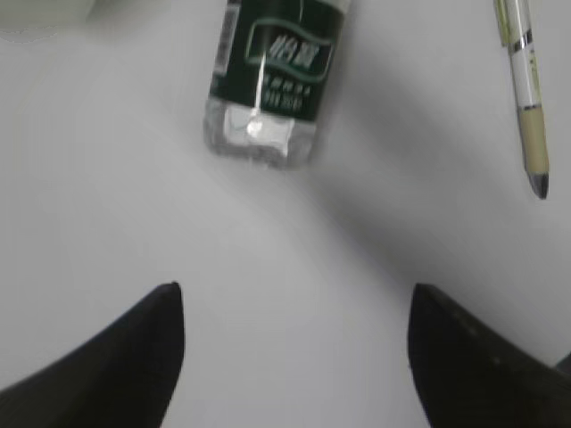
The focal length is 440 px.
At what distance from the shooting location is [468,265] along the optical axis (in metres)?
0.271

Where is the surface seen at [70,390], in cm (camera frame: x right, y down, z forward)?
(-3.4, 3.1, 7.1)

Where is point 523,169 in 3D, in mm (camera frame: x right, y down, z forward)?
(137, -16, 256)

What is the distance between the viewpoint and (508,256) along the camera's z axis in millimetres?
268

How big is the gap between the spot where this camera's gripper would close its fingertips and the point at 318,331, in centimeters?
17.7

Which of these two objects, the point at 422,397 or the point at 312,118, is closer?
the point at 422,397

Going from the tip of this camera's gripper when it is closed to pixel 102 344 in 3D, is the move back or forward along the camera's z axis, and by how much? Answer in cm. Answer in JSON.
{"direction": "back", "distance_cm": 3.4}

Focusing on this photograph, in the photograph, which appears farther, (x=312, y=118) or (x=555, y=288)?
(x=555, y=288)

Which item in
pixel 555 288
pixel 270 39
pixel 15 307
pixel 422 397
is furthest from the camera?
pixel 15 307

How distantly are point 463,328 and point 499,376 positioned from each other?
0.67 inches

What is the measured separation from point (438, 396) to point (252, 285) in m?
0.192

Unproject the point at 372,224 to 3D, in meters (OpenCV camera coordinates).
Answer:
(0.053, 0.016, 0.269)

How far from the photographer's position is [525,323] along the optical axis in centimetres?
27.7

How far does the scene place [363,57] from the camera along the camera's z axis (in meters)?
0.248

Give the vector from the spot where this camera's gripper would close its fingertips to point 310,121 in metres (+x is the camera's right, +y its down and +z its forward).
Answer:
(0.009, -0.072, 0.091)

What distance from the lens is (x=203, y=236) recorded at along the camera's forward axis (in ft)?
0.912

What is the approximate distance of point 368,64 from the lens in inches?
9.78

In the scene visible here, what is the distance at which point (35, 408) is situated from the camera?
65 millimetres

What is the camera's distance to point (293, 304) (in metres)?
0.285

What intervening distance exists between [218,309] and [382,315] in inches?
4.20

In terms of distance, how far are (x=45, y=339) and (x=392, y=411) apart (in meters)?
0.241

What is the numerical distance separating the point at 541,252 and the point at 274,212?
0.532ft

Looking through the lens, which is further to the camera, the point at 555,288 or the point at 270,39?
the point at 555,288

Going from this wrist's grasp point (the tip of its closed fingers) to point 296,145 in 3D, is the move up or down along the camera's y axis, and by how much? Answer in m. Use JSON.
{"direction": "up", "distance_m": 0.061}

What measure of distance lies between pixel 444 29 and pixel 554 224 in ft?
0.429

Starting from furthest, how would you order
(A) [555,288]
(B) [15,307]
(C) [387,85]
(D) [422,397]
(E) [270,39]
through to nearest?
(B) [15,307] > (A) [555,288] > (C) [387,85] > (E) [270,39] > (D) [422,397]

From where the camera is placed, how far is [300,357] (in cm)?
29.3
